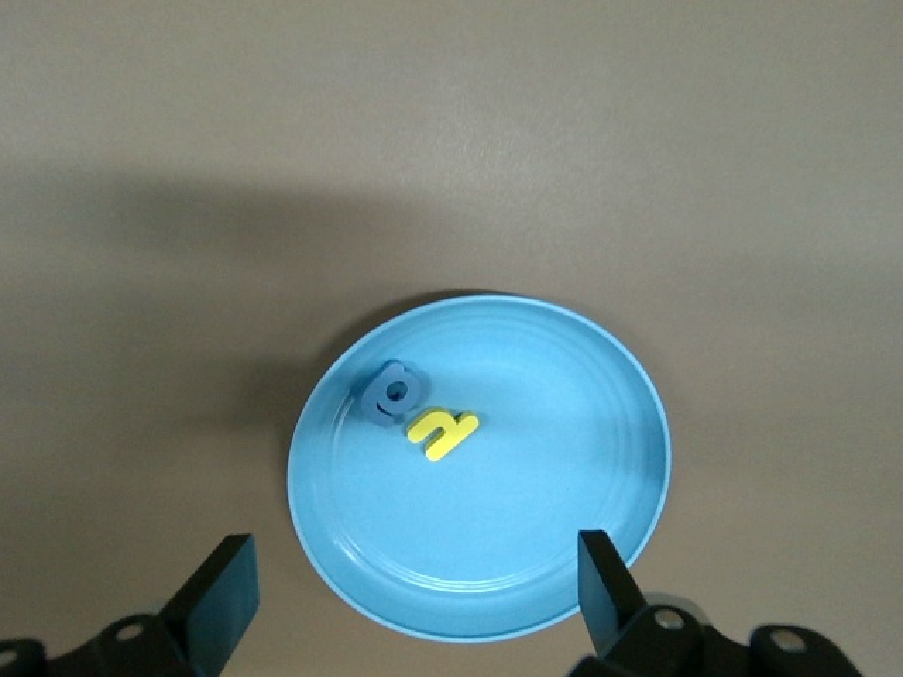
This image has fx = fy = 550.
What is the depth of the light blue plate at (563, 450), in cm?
28.2
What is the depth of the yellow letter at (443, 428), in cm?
29.3
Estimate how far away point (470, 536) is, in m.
0.306
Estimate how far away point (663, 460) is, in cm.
28.5
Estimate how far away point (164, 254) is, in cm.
25.6
